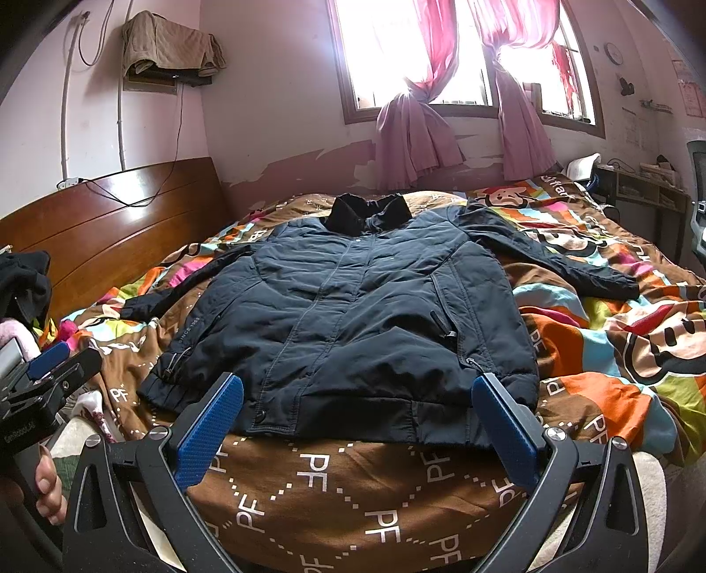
Operator: What's the as-the-crow-flies distance from the surface at 498,142 to the surface at 418,154? Roughly is fine.
Robot: 51 cm
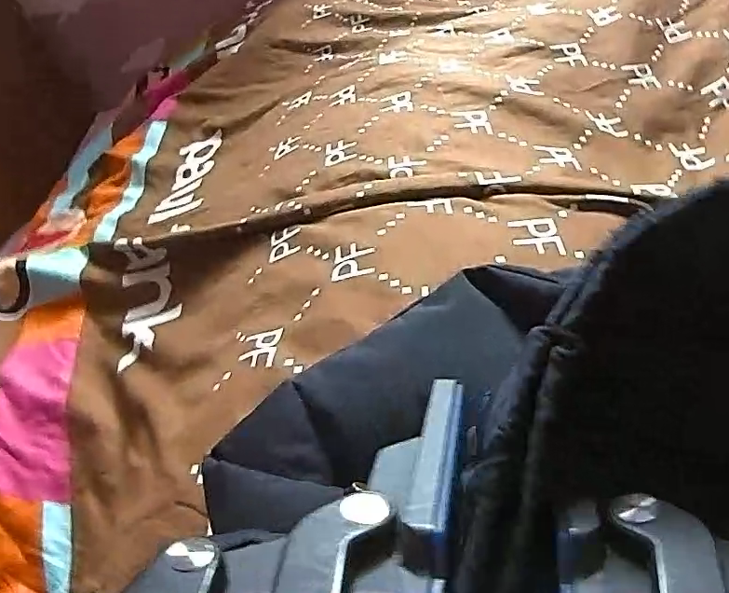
Operator: What's the as-the-crow-flies distance from the surface at 451,337 to the surface at 198,185? Roughly is fine.
Robot: 46 cm
